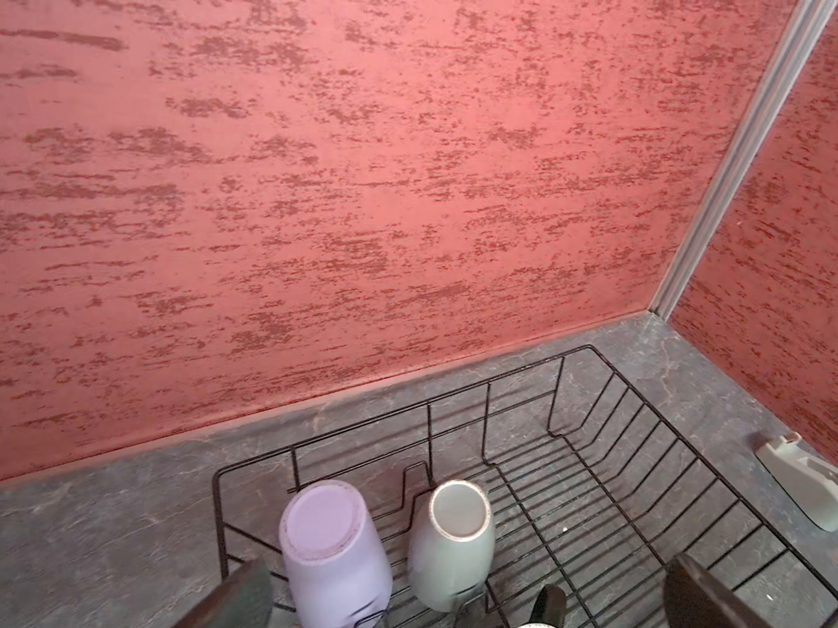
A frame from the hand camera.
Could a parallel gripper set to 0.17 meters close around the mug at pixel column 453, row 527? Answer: Yep
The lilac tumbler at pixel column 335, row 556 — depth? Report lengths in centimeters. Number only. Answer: 27.1
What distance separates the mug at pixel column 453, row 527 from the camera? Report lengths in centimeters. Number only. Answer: 32.2
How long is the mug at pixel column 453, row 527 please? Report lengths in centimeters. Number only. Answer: 11.6
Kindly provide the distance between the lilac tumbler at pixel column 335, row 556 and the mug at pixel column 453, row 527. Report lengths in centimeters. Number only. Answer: 9.4
